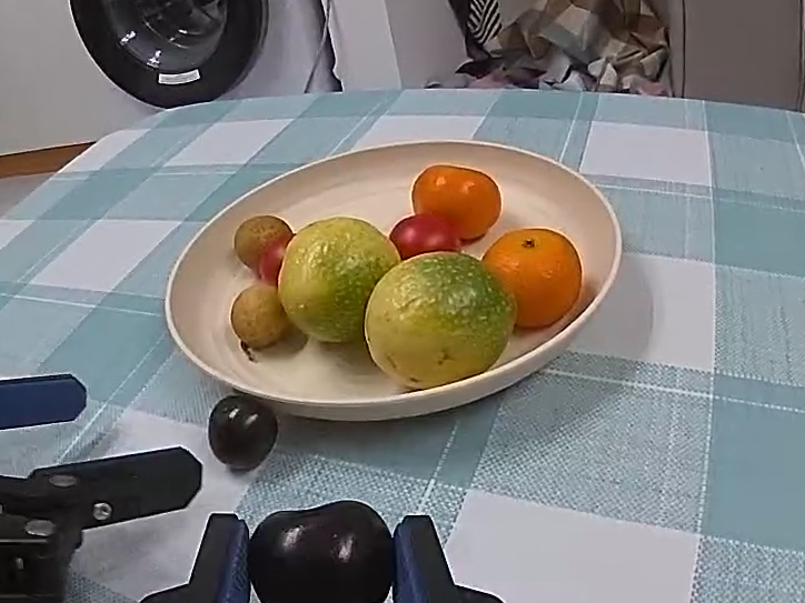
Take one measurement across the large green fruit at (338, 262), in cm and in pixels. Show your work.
True span ≈ 5.1 cm
Edges: (304, 333), (359, 220)
Apparent span = sqrt((359 - 304)^2 + (333 - 220)^2) = 126 px
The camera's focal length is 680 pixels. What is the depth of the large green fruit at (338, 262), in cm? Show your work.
Distance = focal length * true span / apparent span = 680 * 5.1 / 126 = 27.5 cm
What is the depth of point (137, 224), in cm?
44.9
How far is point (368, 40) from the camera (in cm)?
129.9
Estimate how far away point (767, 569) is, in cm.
17.2
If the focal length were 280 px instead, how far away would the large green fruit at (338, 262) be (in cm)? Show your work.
Distance = focal length * true span / apparent span = 280 * 5.1 / 126 = 11.3 cm
